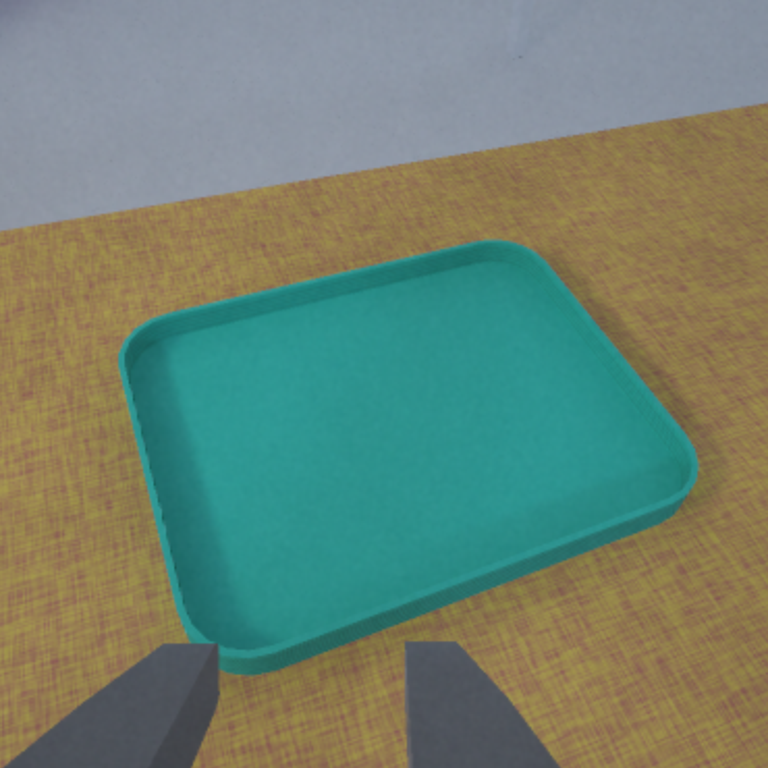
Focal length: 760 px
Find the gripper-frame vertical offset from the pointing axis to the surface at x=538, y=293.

up by 59 millimeters

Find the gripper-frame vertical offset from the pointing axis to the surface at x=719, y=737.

down by 125 millimeters

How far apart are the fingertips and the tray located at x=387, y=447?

291 millimeters

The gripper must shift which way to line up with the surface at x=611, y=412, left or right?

right

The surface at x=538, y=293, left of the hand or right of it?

right

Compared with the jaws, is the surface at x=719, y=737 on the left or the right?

right

